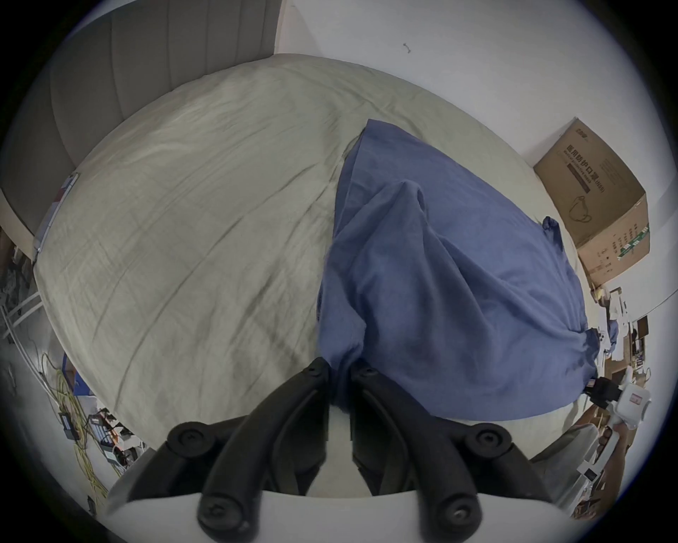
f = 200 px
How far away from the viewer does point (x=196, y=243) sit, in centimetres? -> 12.1
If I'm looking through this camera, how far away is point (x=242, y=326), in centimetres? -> 10.8
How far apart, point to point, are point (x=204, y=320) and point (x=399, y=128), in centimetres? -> 33.6
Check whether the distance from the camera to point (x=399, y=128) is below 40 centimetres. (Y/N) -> Y
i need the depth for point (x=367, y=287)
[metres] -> 0.126
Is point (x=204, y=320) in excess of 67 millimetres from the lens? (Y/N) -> Y
